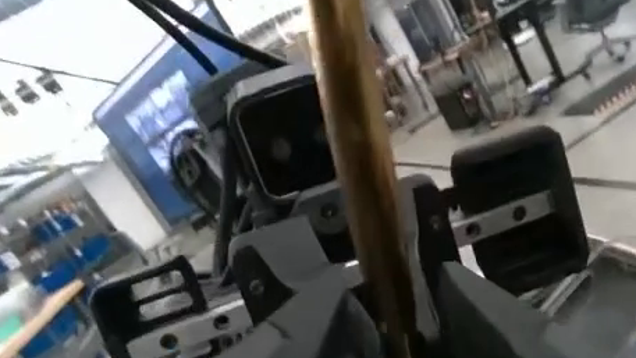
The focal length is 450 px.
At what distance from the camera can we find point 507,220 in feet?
0.564

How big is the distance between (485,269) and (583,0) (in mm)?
5270

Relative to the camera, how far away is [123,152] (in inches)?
57.42

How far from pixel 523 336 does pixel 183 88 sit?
118.9cm

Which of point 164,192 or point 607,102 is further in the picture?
point 607,102

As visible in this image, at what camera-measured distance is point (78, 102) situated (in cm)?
498.7

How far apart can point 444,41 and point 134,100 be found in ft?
15.010

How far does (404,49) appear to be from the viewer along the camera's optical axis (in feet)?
18.109

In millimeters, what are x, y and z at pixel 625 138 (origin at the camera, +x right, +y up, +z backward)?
(1991, 263, -2803)

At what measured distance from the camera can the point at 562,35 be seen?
4.830 metres

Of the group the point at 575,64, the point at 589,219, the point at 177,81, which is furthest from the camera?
the point at 575,64

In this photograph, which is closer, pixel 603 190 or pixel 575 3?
pixel 603 190

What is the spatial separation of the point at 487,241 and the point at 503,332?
0.383ft

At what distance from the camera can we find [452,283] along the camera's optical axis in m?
0.094

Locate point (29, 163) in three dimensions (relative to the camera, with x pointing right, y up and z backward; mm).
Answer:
(-2971, 149, -4894)

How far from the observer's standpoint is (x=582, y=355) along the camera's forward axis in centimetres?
6.0

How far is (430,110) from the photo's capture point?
221.54 inches

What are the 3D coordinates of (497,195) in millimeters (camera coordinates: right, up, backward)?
(72, -7, -178)

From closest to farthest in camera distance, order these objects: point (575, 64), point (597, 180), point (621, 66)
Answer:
point (597, 180) → point (621, 66) → point (575, 64)

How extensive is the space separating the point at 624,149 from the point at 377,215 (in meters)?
3.200

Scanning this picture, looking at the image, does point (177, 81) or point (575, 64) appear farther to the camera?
point (575, 64)

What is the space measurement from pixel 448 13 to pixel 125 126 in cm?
454.9

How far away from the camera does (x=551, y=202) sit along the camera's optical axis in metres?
0.175
